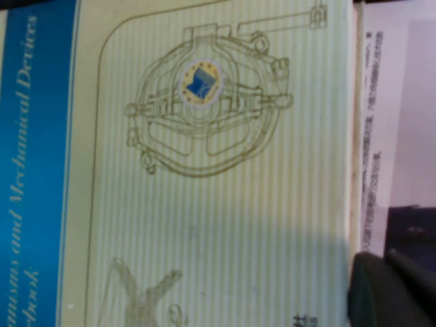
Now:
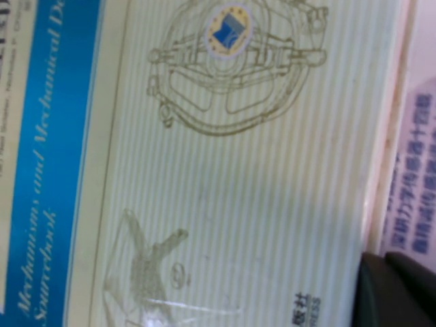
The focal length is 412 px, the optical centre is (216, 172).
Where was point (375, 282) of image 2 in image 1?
on the gripper
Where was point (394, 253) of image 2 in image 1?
on the gripper
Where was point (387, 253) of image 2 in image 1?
on the gripper
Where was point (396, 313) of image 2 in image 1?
on the gripper
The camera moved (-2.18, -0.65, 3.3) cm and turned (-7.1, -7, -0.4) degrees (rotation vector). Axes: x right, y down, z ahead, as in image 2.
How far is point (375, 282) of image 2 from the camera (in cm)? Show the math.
Match in image 1: it moves with the camera, so can't triangulate
Depth ≈ 9.7 cm
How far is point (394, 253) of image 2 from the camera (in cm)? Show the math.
Match in image 1: it moves with the camera, so can't triangulate
Depth ≈ 11.2 cm
